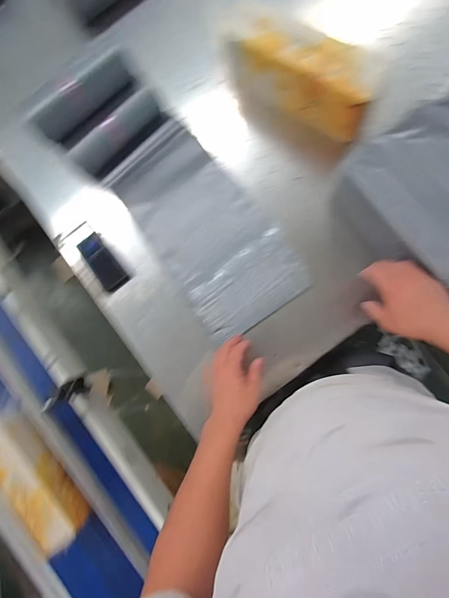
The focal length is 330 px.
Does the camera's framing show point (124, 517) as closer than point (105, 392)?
Yes

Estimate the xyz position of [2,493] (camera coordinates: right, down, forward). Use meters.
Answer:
(-0.500, 0.440, 0.734)

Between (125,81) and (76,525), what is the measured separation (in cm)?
97.2

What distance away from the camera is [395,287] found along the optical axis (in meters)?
0.509

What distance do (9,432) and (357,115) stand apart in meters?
1.006

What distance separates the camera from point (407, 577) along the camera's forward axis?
0.182 metres

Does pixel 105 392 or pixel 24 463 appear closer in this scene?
pixel 24 463

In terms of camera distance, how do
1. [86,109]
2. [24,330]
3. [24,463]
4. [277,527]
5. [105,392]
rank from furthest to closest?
1. [105,392]
2. [24,330]
3. [24,463]
4. [86,109]
5. [277,527]

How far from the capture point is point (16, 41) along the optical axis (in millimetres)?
830

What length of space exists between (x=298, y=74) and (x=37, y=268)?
4.756 feet

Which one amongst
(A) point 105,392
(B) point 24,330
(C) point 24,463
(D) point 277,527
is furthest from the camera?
(A) point 105,392

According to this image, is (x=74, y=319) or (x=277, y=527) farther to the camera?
(x=74, y=319)

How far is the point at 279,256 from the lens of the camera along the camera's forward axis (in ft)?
2.161

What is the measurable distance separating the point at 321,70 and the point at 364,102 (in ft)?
0.321

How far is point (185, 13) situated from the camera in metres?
0.670

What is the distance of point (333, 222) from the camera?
2.284ft

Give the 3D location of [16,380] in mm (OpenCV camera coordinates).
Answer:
(-496, 193, 774)

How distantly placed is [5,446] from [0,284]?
0.411 metres

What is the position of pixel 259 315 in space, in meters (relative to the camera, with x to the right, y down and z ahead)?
(0.069, 0.032, 0.640)

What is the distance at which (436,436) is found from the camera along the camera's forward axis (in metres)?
0.256

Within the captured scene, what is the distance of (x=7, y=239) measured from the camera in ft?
4.825

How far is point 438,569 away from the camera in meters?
0.176

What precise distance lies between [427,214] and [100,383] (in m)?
1.423
